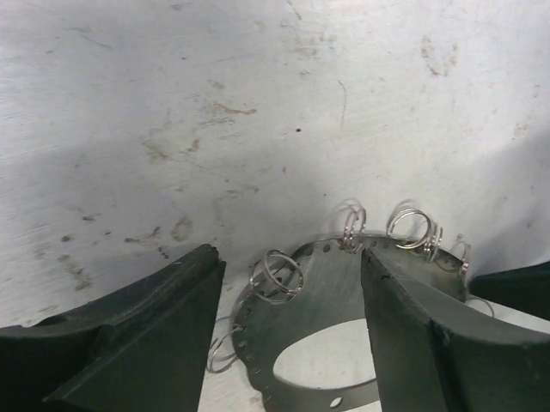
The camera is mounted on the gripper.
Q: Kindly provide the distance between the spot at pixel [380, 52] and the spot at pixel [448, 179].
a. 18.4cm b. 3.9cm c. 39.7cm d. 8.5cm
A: d
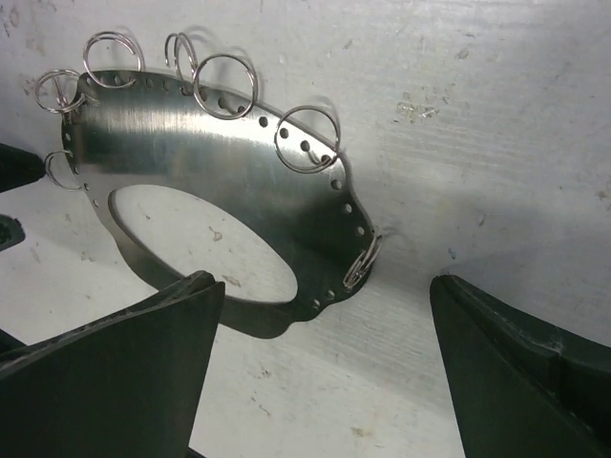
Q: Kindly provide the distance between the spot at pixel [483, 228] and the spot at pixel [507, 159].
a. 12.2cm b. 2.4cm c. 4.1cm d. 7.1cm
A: b
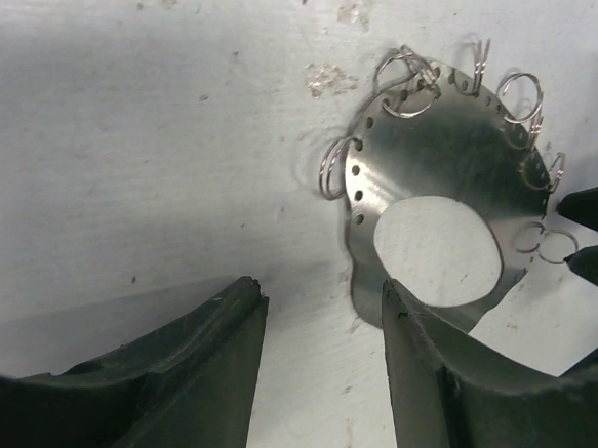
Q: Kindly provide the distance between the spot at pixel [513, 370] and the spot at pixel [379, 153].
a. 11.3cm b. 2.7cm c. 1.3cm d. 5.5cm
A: a
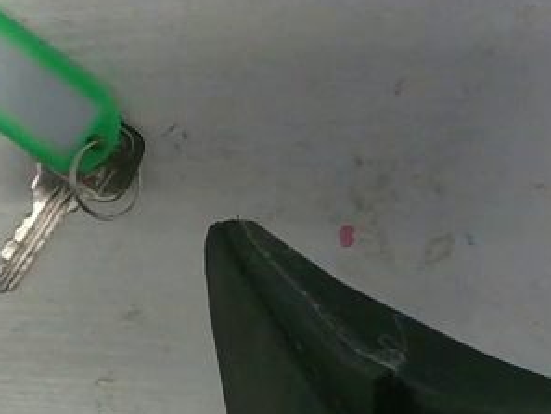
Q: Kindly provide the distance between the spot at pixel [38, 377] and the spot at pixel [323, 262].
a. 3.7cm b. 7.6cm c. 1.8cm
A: b
